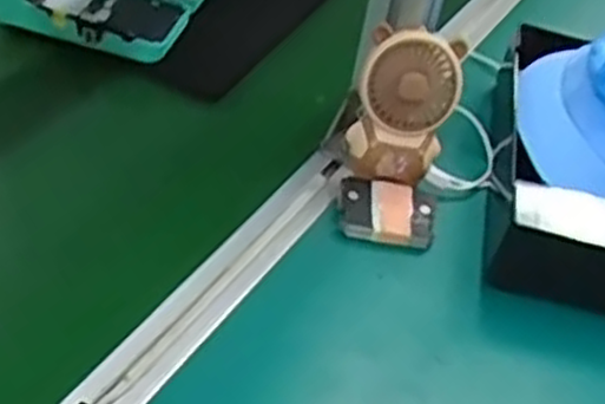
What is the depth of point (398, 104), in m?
0.574
